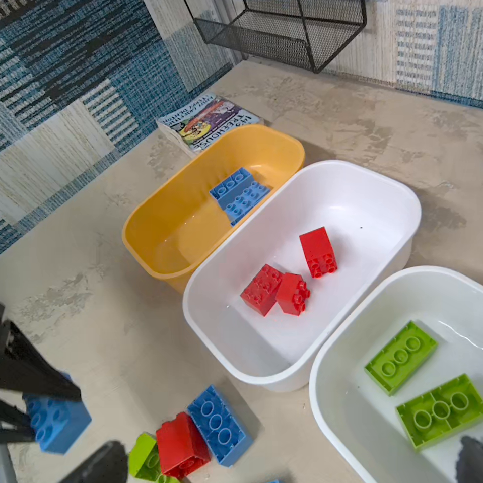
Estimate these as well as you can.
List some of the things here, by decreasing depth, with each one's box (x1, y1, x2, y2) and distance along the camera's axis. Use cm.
book: [157, 93, 262, 157]; 62.6 cm
yellow plastic bin: [122, 125, 305, 292]; 50.6 cm
white plastic bin: [183, 160, 421, 391]; 41.5 cm
red toy brick: [240, 264, 283, 316]; 38.7 cm
red toy brick: [300, 227, 337, 278]; 38.2 cm
red toy brick: [277, 273, 310, 315]; 36.0 cm
green toy brick: [365, 321, 438, 396]; 31.0 cm
green toy brick: [128, 433, 161, 481]; 30.8 cm
red toy brick: [156, 412, 210, 479]; 30.3 cm

